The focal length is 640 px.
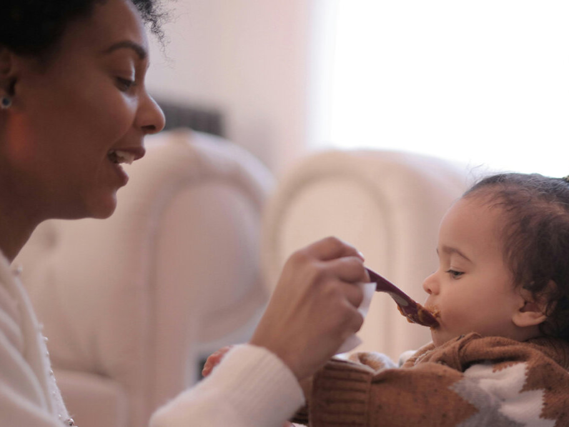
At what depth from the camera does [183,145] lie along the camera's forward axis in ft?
6.22

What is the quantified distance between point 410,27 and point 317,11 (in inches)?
26.9

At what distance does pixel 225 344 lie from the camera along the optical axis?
6.59 ft

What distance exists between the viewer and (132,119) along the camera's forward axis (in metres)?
0.79

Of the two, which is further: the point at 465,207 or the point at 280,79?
the point at 280,79

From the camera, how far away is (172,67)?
1251mm

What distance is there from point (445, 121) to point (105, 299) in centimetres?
126

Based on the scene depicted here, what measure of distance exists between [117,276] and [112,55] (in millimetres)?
1090

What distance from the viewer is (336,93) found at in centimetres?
293

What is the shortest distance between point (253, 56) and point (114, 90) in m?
2.74

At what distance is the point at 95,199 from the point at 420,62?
1891 millimetres

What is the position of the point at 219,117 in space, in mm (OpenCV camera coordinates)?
(-354, -521, 3488)

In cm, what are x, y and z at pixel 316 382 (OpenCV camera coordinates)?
(4, 20, 75)

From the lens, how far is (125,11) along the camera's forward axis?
2.55 ft

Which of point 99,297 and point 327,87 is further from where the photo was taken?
point 327,87

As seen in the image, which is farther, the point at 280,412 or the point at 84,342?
the point at 84,342

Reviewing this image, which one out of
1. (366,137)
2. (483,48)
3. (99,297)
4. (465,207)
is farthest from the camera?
(366,137)

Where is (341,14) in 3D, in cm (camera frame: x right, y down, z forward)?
(26, -91, 292)

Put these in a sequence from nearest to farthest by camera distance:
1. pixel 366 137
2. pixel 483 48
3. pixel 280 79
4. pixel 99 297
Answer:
pixel 99 297, pixel 483 48, pixel 366 137, pixel 280 79

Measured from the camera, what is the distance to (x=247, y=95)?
3457mm

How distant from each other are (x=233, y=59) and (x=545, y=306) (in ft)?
9.50

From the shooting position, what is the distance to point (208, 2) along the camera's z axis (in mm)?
3505

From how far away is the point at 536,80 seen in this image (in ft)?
5.03
